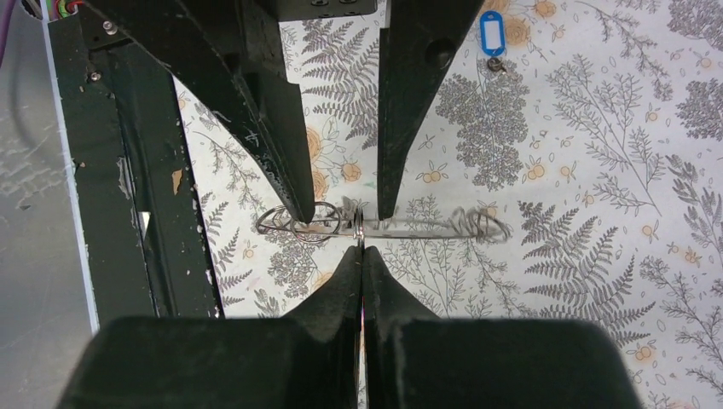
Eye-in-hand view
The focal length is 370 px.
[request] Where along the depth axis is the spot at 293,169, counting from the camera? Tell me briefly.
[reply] About 5.3 inches.
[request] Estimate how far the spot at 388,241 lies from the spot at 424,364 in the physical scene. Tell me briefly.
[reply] Straight line: 12.5 inches.
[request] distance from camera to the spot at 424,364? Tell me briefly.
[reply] 1.2 inches, roughly.
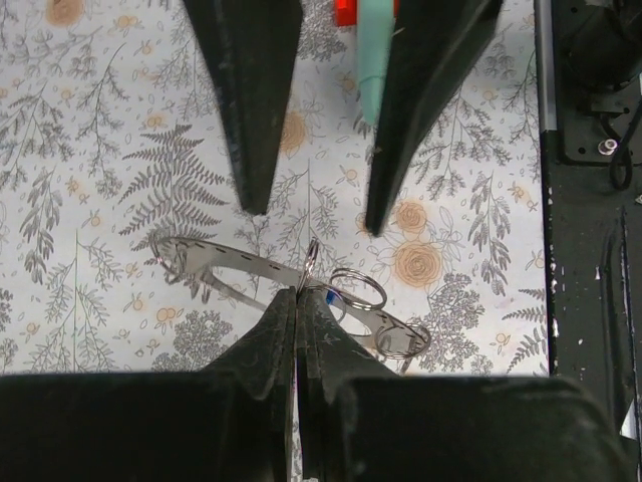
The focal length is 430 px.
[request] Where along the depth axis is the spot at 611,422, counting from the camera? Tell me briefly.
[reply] About 13.5 inches.
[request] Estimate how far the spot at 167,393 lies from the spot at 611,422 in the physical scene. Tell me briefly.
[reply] Straight line: 16.3 inches.
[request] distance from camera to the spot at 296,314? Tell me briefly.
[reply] 4.5 inches, roughly.
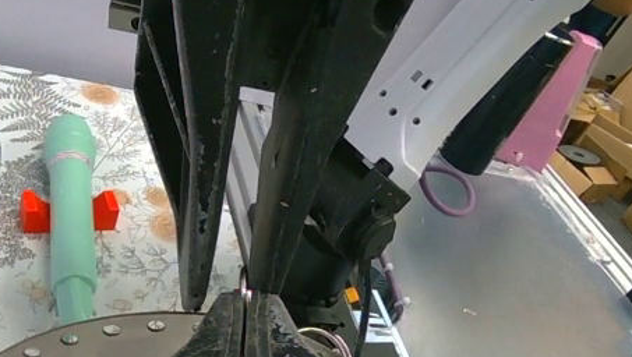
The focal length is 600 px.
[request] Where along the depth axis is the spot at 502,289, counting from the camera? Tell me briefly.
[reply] About 26.5 inches.
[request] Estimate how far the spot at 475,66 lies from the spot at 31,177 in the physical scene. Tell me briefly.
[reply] Straight line: 14.8 inches.
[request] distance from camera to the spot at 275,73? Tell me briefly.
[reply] 6.5 inches, roughly.
